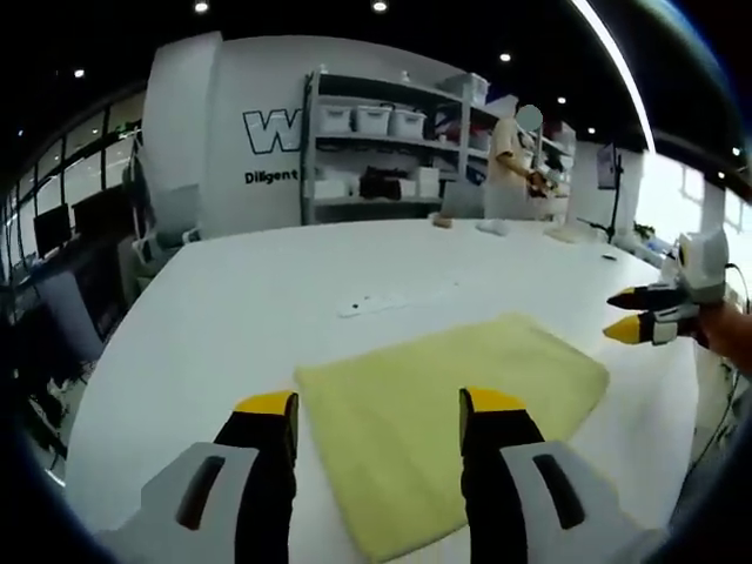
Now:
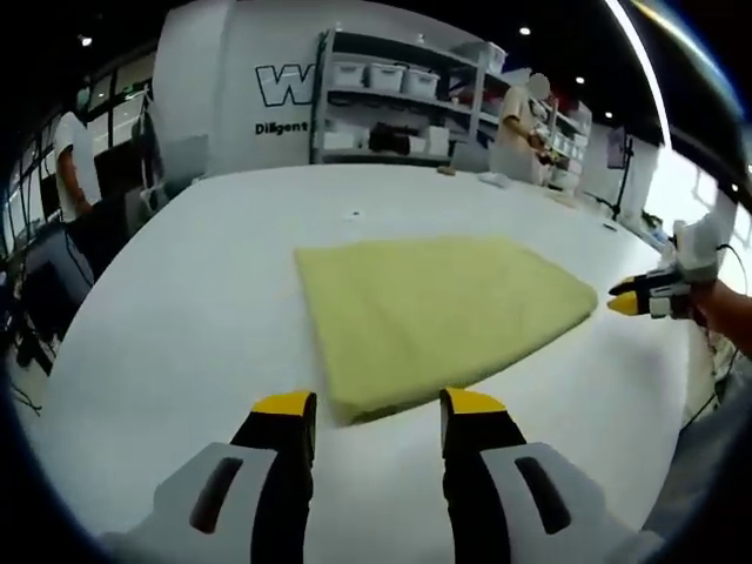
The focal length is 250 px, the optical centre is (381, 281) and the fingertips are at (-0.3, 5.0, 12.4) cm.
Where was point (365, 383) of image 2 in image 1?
[383, 531]
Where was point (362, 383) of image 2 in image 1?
[381, 532]
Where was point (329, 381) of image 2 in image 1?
[350, 530]
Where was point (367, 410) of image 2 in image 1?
[387, 555]
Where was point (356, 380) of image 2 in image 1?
[375, 529]
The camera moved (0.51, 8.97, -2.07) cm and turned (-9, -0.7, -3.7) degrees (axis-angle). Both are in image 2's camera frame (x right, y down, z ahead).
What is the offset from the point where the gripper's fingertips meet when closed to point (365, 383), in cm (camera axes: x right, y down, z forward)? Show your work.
In image 1: (383, 531)
Lens distortion: too large to triangulate
Depth by eye: about 15.6 cm
Right of the camera: about -1.1 cm
Down from the camera: about 6.8 cm
From the fingertips = (right, down, depth) - fingertips = (-1.1, 6.8, 15.6) - (-0.3, 5.0, 12.4) = (-0.8, 1.8, 3.2) cm
Between the fingers? no
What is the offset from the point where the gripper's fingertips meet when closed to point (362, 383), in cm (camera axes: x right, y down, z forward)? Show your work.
In image 1: (381, 532)
Lens distortion: too large to triangulate
Depth by eye: about 15.5 cm
Right of the camera: about -1.3 cm
Down from the camera: about 6.8 cm
From the fingertips = (right, down, depth) - fingertips = (-1.3, 6.8, 15.5) - (-0.3, 5.0, 12.4) = (-1.0, 1.8, 3.1) cm
Between the fingers? no
